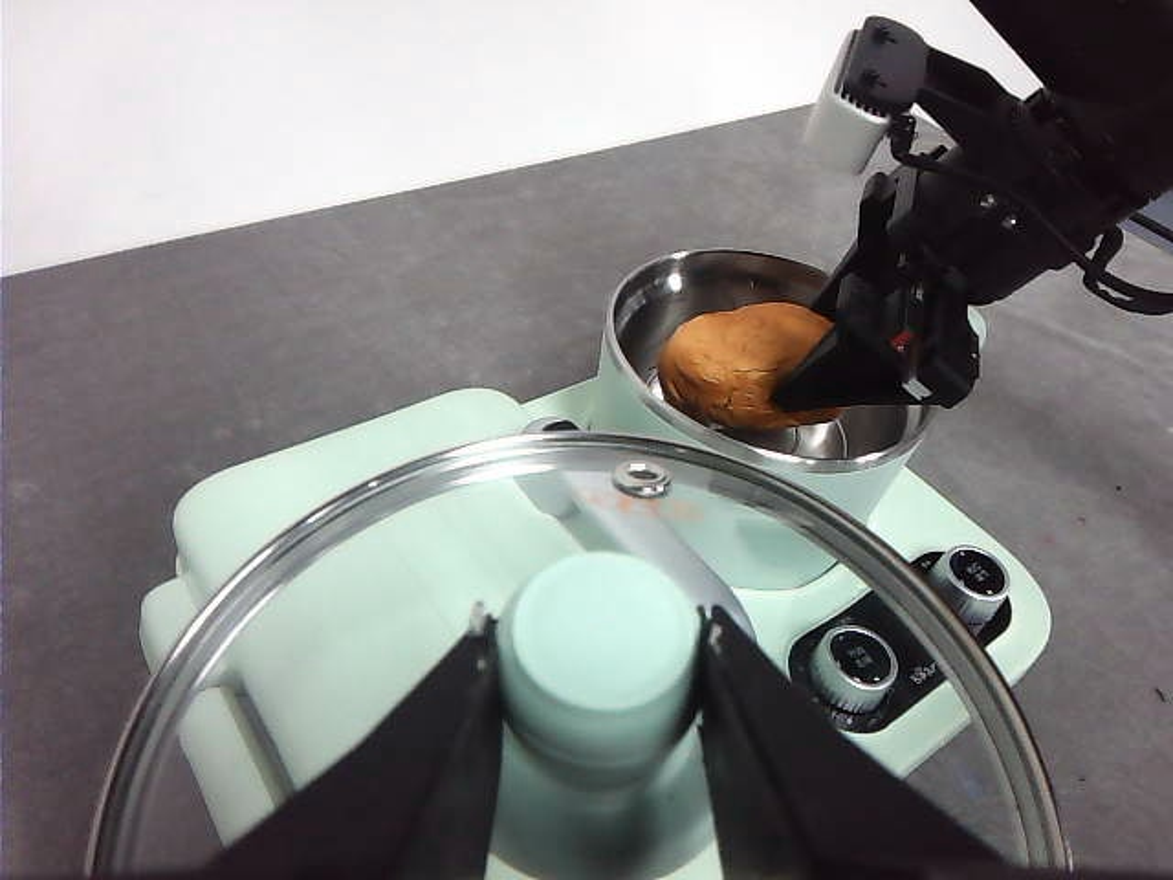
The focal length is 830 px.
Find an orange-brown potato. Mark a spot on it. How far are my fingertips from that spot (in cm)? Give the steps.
Where the fingertips would meet: pixel (606, 641), depth: about 12.3 cm
Orange-brown potato: pixel (723, 362), depth: about 38.6 cm
Ahead = object depth - fingertip depth = 38.6 - 12.3 = 26.3 cm
Right of the fingertips: about 5.6 cm
Down from the fingertips: about -6.6 cm
Distance = sqrt(ahead^2 + right^2 + down^2) = sqrt(26.3^2 + 5.6^2 + (-6.6)^2) = 27.7 cm
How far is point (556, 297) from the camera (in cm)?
63.1
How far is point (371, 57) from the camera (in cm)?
61.7
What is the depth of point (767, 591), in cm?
38.8
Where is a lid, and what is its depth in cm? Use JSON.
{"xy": [563, 536], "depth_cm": 35.8}
